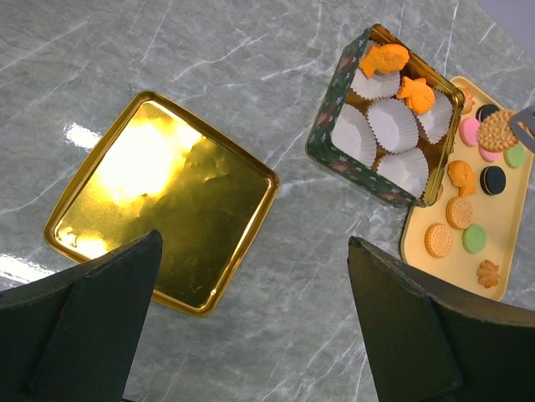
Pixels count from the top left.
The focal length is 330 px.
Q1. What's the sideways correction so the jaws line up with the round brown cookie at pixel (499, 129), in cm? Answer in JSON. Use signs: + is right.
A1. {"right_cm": 26.8}

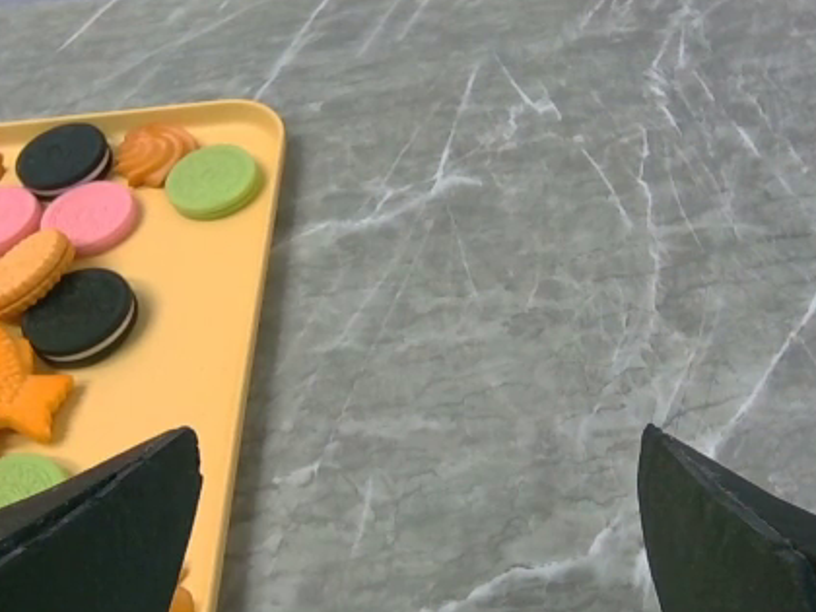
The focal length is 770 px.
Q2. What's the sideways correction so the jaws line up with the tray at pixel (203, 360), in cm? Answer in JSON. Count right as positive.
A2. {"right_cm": -9.1}

